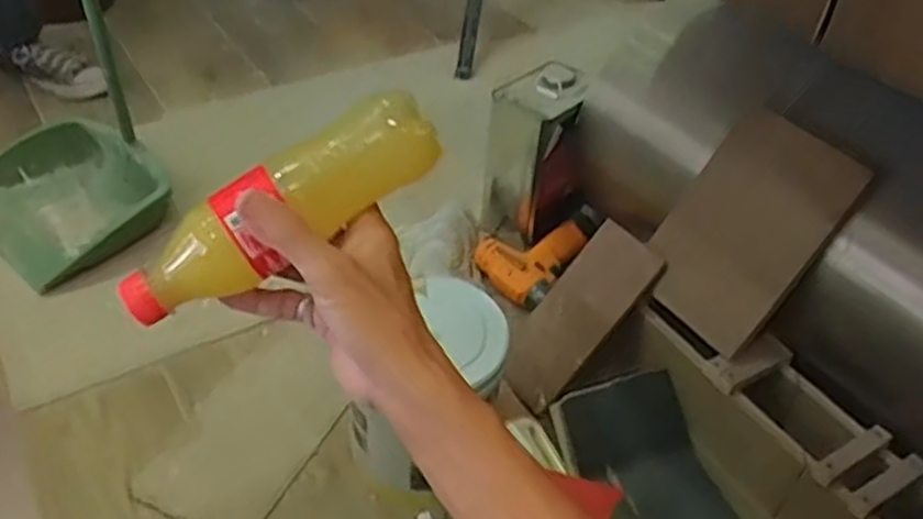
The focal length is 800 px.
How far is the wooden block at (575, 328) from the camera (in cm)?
99.2
